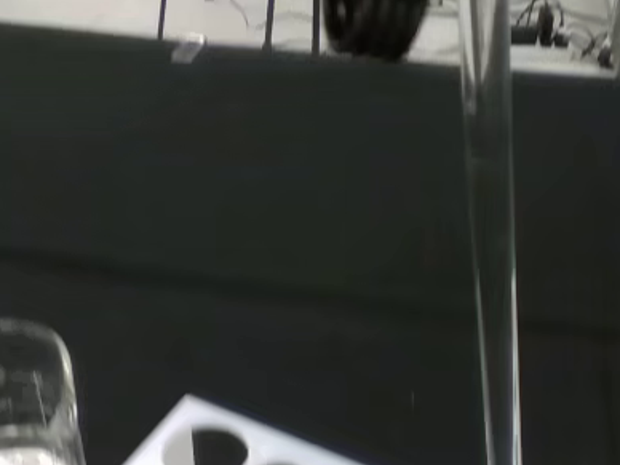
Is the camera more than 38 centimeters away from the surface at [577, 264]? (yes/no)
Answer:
yes
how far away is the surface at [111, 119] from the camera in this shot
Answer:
74.7 centimeters
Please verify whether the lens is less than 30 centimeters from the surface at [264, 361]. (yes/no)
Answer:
no
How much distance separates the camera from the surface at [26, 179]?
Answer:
67.4 centimeters
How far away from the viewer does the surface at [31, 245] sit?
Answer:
61.1 centimeters
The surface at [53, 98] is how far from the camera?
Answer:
77.6 centimeters
